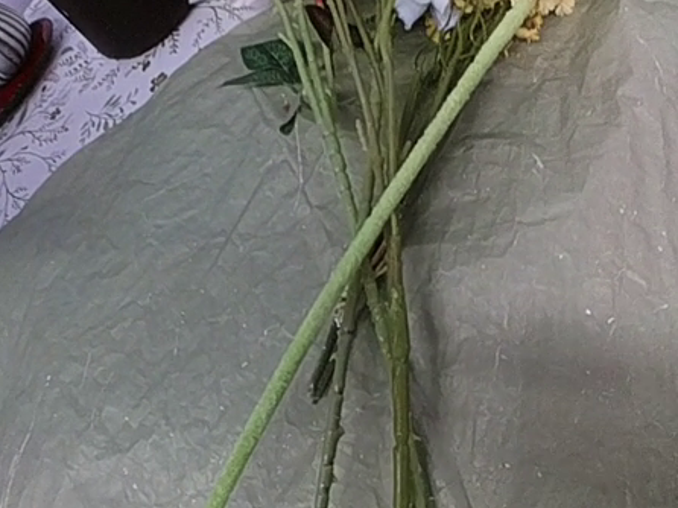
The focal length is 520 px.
Does the spot at (x=152, y=200) or the spot at (x=459, y=230) sit farther from the camera? Reply in plain English.
I think the spot at (x=152, y=200).
From this vantage point, how far off is the spot at (x=534, y=303)? Report lengths in cm. No need to be exact. Reply in plain English.
Depth: 18 centimeters.
Report the point-to-point distance between the spot at (x=313, y=196) and the spot at (x=459, y=230). Report lengths in cm. No need to be exact. Reply in plain English.
Best guess: 8 centimeters.
